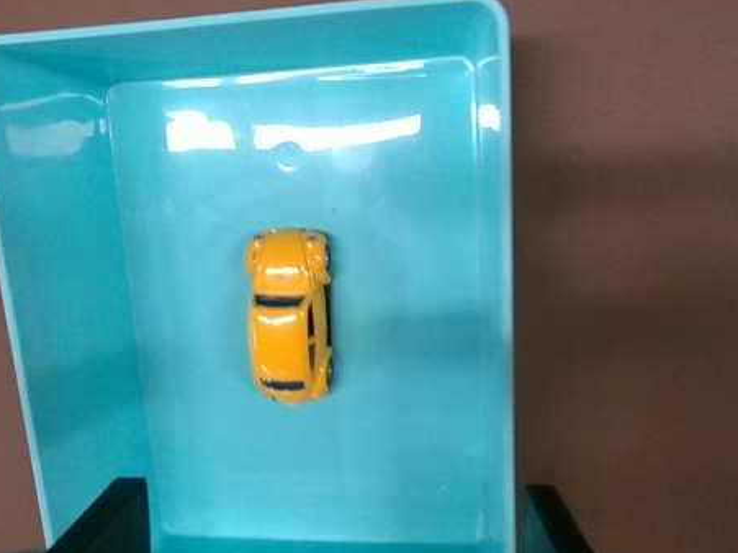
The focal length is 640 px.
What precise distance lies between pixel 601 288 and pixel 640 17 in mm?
148

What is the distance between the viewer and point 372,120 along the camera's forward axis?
1.190ft

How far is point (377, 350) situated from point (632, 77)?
0.695 ft

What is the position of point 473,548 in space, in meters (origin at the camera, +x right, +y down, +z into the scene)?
(0.066, 0.173, 0.399)

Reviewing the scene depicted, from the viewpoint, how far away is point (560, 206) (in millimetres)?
358

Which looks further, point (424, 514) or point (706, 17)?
point (424, 514)

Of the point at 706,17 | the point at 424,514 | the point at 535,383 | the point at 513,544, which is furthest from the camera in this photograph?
the point at 424,514

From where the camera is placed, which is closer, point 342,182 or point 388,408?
point 342,182

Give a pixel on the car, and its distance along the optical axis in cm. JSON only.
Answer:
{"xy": [290, 313], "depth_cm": 35.3}

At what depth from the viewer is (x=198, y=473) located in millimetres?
423

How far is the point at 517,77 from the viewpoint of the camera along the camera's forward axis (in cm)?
34.7

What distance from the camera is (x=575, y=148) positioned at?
0.35 metres

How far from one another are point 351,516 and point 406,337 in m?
0.13

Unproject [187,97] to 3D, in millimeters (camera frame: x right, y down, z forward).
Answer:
(-107, -106, 375)

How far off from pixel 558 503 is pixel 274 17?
0.22m

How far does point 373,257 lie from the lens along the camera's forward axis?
38.0 centimetres

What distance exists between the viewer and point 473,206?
0.36 metres

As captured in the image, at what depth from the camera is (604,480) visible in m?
0.39
